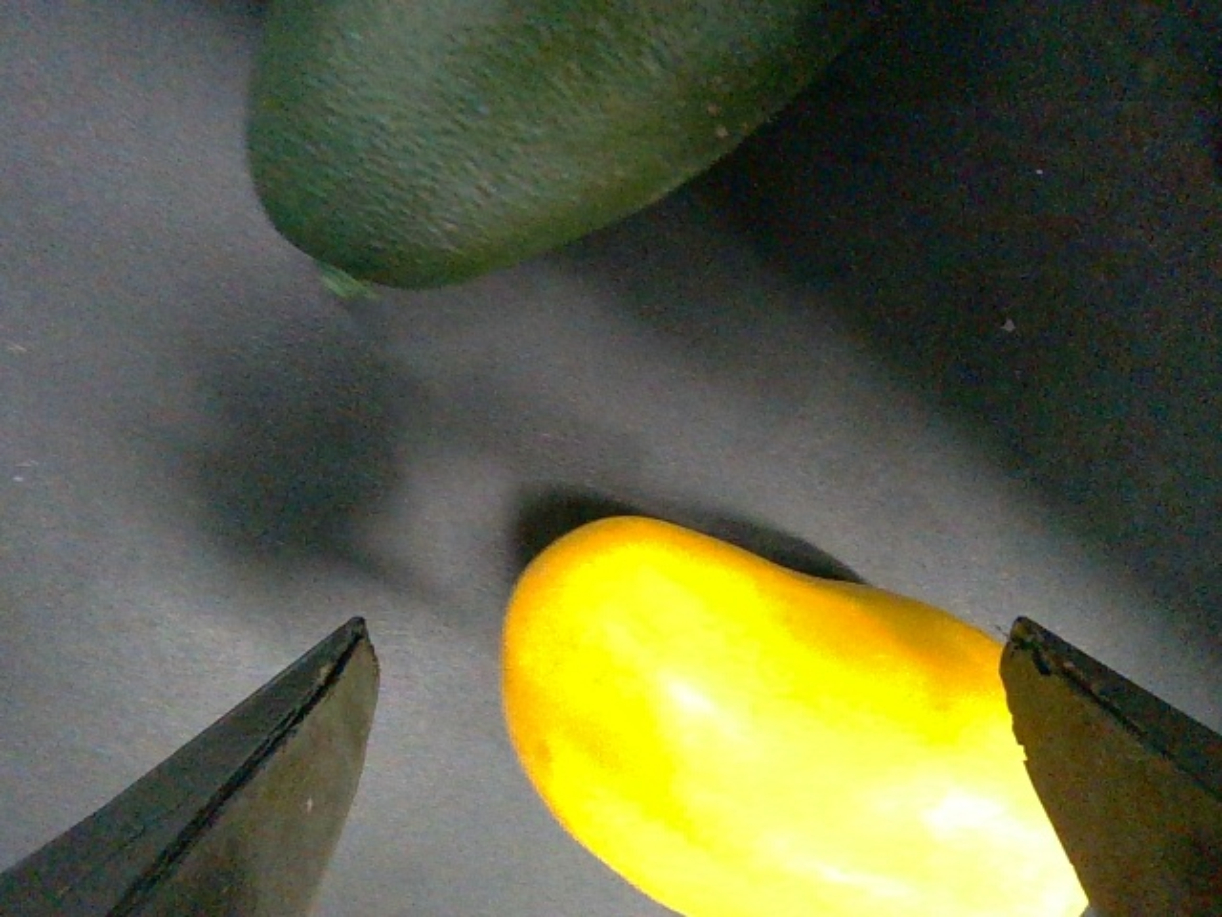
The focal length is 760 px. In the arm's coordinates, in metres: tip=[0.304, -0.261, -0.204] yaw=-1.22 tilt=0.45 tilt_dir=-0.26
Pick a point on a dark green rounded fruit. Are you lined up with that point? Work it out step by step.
Dark green rounded fruit: pixel (516, 117)
Going straight down, the gripper lands at: (656, 622)
Error right in the picture ≈ -0.023 m
Error up in the picture ≈ 0.060 m
Picture right, in the arm's axes = (cos(yaw), sin(yaw)) = (cos(-1.22), sin(-1.22)) = (0.344, -0.939)
Picture up, in the arm's axes = (-sin(yaw), cos(yaw)) = (0.939, 0.344)
Move = error right × picture right + error up × picture up = -0.023 × (0.344, -0.939) + 0.060 × (0.939, 0.344) = (0.048, 0.042) m
Target = tip + move = (0.304, -0.261) + (0.048, 0.042) = (0.352, -0.219) m
Length of the move = √(0.048² + 0.042²) = 0.064 m
Lined up (within 0.02 m)? 0.064 ≥ 0.02, so no
